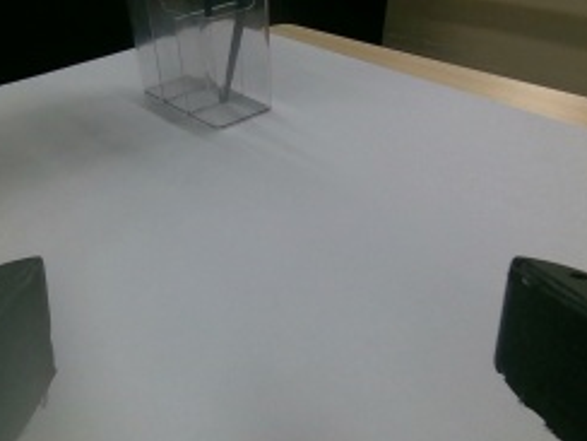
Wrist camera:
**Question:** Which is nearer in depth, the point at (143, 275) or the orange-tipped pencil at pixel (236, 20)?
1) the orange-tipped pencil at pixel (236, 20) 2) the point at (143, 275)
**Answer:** 2) the point at (143, 275)

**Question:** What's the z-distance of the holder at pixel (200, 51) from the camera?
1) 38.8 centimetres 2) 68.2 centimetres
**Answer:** 1) 38.8 centimetres

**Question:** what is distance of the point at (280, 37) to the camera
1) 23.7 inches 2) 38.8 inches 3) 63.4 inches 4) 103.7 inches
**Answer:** 1) 23.7 inches

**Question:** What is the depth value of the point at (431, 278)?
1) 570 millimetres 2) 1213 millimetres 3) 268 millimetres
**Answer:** 3) 268 millimetres

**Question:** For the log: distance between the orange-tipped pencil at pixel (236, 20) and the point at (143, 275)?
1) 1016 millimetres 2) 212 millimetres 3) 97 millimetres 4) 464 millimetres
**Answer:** 2) 212 millimetres

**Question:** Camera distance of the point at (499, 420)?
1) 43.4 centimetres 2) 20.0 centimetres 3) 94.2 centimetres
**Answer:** 2) 20.0 centimetres

